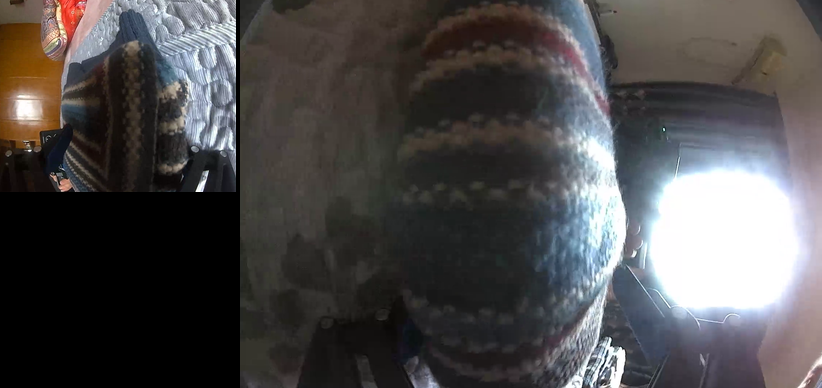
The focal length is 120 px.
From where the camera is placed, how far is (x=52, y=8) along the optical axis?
1.537 ft

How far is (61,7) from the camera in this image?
0.490m

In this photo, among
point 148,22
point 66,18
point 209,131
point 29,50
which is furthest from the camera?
point 29,50

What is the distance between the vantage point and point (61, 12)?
0.504m

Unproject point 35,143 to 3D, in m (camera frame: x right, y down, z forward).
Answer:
(-1.594, 0.923, 1.691)

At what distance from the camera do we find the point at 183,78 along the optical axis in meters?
0.084

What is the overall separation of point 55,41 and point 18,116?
1.883 metres

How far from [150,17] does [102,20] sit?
169 millimetres

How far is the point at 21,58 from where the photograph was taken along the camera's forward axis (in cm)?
155.4

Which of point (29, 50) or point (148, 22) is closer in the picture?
point (148, 22)

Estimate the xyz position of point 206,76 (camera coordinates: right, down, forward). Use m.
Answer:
(0.064, -0.014, 0.066)

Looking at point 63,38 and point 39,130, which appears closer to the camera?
point 63,38

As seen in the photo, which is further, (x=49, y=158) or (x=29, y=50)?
(x=29, y=50)

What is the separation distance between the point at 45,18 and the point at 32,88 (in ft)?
5.469

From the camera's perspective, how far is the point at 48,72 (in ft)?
6.043

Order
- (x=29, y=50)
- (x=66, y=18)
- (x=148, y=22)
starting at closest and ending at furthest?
(x=148, y=22), (x=66, y=18), (x=29, y=50)

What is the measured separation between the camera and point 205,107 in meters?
0.067

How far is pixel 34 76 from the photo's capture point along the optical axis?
170.2 cm

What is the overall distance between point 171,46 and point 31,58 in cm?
240.2

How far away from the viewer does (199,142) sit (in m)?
0.070

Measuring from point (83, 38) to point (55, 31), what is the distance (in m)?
0.322

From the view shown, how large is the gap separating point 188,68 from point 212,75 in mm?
22

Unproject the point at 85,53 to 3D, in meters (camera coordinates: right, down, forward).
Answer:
(-0.104, -0.138, 0.343)
